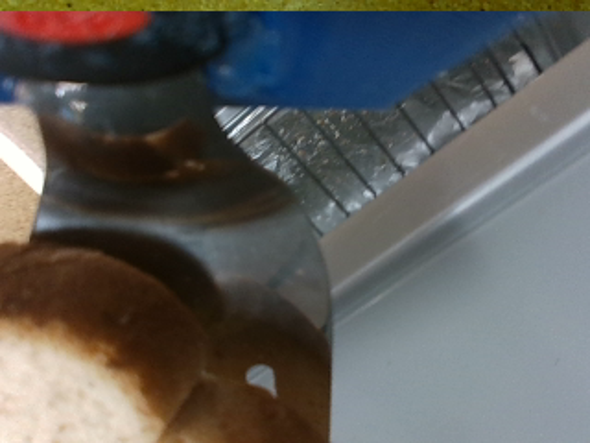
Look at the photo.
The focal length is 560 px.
Give me the depth of the point at [520, 275]. Answer in cm.
18.2
what is distance between the point at [493, 179] and the point at [448, 292]
Answer in cm.
4.0
Where along the depth axis is the point at [493, 179], counting from the camera, in cm?
16.7
